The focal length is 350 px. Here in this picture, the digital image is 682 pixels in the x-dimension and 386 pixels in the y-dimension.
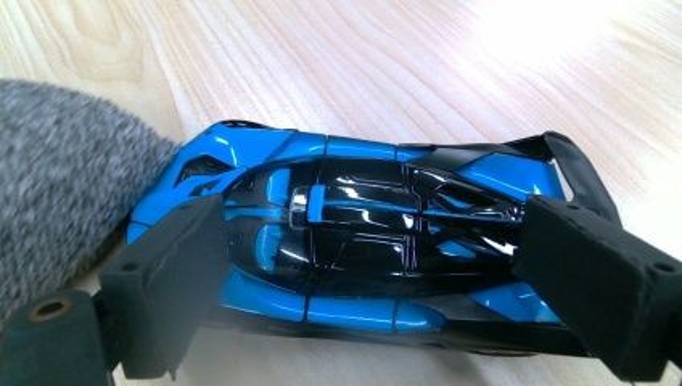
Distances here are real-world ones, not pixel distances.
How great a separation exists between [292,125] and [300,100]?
15 mm

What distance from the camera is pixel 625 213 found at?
0.463 ft

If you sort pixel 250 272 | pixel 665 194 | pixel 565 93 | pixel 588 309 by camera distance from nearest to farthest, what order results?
pixel 588 309
pixel 250 272
pixel 665 194
pixel 565 93

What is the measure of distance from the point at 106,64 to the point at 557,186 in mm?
196

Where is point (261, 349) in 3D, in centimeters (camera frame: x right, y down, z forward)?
(-2.5, 5.0, 11.0)

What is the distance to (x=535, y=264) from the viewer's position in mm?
80

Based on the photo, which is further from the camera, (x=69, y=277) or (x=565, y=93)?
(x=565, y=93)

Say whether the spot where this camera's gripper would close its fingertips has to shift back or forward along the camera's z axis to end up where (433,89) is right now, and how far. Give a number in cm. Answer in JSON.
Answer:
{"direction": "forward", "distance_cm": 5.5}

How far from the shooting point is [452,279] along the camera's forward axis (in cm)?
9.4

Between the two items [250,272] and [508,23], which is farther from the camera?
[508,23]

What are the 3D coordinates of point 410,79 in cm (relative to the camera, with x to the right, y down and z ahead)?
(3.4, -5.5, 17.0)

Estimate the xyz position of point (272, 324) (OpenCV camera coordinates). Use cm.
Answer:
(-1.8, 3.6, 9.4)

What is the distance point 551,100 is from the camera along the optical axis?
168 millimetres

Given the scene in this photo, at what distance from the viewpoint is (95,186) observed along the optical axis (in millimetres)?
107

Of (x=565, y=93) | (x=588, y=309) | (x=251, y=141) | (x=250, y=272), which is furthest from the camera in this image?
(x=565, y=93)

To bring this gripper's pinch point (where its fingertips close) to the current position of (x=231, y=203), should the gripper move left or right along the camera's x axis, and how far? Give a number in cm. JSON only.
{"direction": "left", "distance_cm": 4.3}

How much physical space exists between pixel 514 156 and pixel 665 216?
0.277ft

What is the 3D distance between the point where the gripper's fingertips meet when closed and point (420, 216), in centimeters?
2.1

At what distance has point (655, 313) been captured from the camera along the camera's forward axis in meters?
0.06

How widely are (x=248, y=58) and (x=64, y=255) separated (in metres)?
0.11

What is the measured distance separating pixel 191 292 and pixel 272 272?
2.9 cm

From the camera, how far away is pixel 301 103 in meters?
0.16

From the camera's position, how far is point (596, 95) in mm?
171

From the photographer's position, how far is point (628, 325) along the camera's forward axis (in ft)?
0.19

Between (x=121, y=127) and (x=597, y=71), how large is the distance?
8.63 inches

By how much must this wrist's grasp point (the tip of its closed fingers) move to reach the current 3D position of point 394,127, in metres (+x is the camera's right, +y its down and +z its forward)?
(0.015, -0.035, 0.043)

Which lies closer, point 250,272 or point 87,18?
point 250,272
